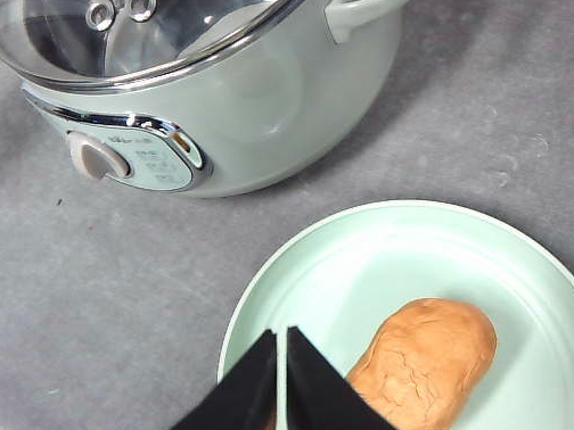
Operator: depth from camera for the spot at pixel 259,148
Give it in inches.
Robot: Approximately 11.6 inches
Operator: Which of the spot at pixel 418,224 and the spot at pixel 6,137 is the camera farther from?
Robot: The spot at pixel 6,137
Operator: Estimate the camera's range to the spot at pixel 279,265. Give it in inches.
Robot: Approximately 12.2 inches
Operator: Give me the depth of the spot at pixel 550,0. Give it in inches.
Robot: Approximately 14.2 inches
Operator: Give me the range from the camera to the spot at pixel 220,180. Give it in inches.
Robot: Approximately 12.4 inches
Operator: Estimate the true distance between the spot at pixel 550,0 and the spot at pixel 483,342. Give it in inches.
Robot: Approximately 10.1 inches
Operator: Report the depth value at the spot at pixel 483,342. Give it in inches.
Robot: Approximately 9.3 inches
